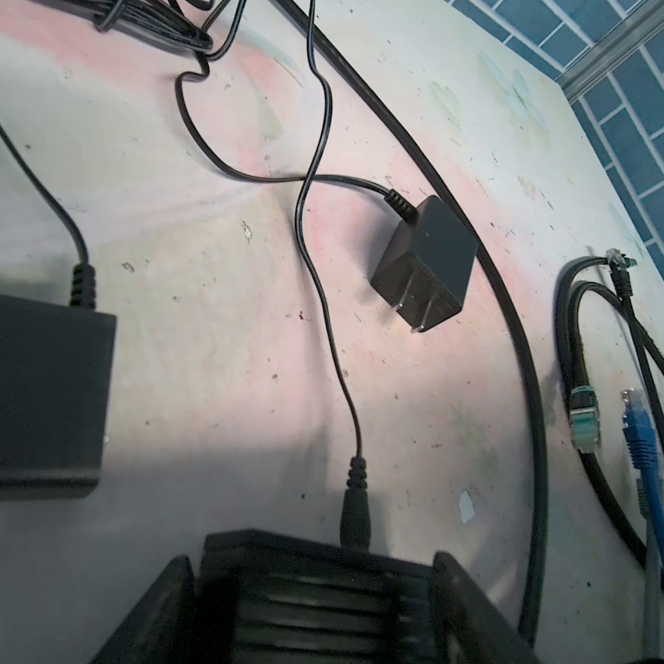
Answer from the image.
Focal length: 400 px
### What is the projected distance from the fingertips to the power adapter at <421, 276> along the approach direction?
Roughly 0.098 meters

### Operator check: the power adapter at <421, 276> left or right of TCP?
Right

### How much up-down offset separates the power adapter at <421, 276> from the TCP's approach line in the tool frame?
Up: 0.036 meters

